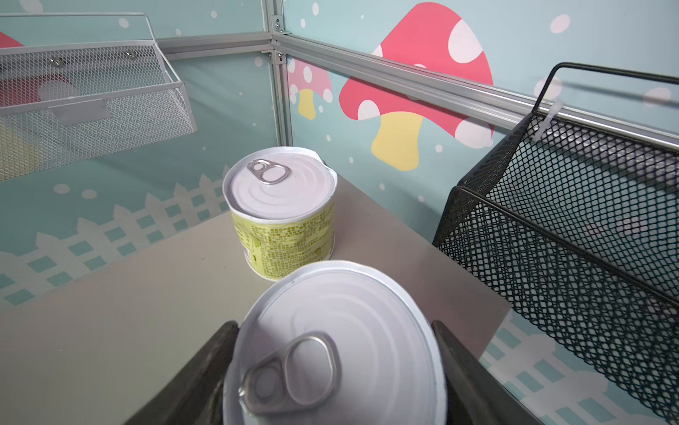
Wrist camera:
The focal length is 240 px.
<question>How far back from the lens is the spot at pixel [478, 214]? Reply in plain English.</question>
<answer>It's about 17.4 cm away.</answer>
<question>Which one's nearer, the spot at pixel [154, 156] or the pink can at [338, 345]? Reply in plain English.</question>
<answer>The pink can at [338, 345] sits closer.</answer>
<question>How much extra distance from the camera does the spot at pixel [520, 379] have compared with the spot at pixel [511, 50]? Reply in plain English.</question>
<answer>That's about 15.0 cm.</answer>
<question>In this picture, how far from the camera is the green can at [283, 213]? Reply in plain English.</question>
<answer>Looks like 13.9 cm.</answer>
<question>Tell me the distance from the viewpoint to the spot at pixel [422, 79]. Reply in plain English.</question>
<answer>Estimated at 32.3 cm.</answer>
